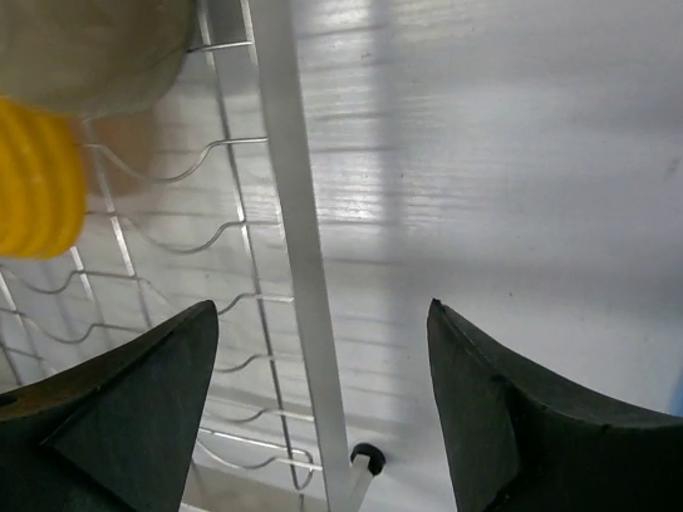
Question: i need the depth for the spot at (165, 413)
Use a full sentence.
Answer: From where the picture was taken, the spot at (165, 413) is about 107 mm away.

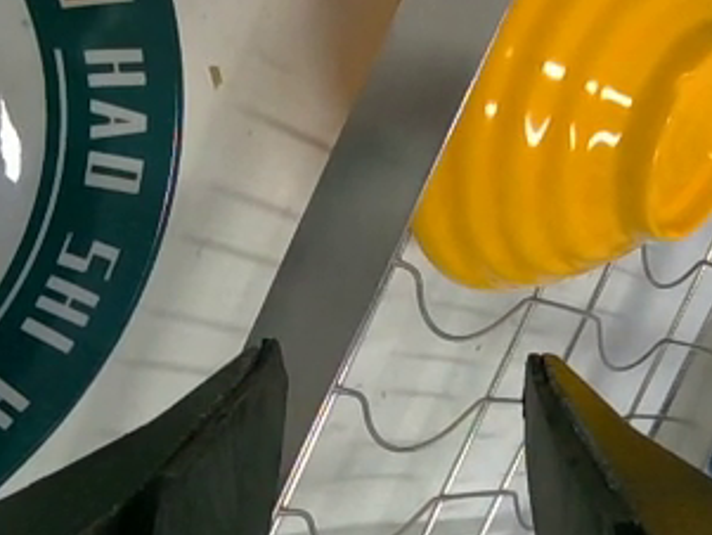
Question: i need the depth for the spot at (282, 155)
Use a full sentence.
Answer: From where the picture was taken, the spot at (282, 155) is about 276 mm away.

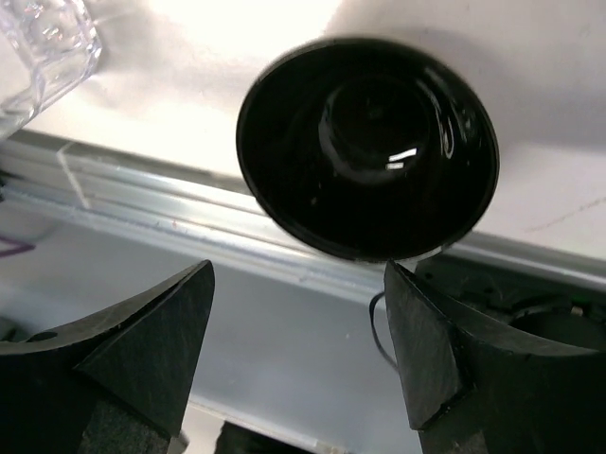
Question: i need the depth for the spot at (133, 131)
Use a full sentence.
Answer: From where the picture was taken, the spot at (133, 131) is about 271 mm away.

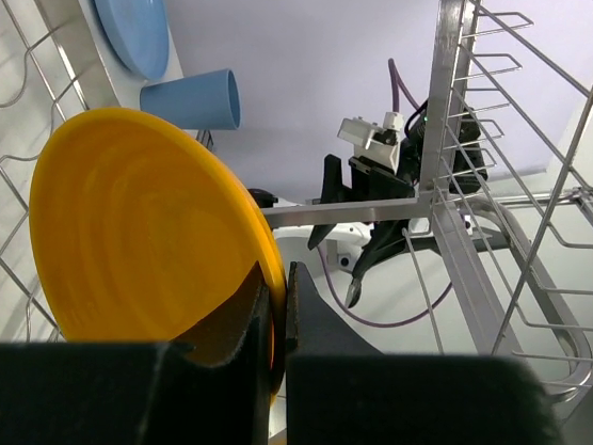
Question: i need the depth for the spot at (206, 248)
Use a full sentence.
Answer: From where the picture was taken, the spot at (206, 248) is about 181 mm away.

